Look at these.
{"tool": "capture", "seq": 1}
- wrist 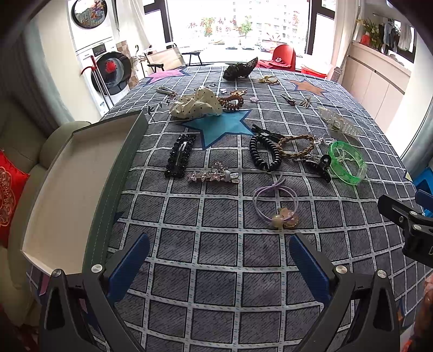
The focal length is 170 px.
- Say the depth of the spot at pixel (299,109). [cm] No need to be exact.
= 30
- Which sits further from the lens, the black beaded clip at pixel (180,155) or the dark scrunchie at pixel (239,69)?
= dark scrunchie
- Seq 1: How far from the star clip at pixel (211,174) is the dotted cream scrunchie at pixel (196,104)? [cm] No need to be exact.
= 13
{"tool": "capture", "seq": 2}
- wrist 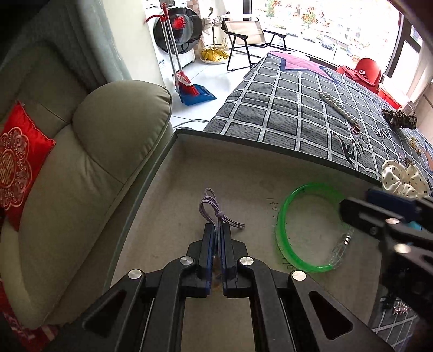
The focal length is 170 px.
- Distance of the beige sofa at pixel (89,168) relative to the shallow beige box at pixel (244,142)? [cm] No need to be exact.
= 33
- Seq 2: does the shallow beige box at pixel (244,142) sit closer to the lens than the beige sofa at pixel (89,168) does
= yes
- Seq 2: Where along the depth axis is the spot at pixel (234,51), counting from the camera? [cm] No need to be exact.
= 107
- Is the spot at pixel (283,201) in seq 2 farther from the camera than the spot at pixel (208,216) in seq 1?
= no
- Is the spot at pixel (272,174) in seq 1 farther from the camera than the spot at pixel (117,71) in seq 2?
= no
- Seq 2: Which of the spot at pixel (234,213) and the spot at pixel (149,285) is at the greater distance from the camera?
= spot at pixel (234,213)
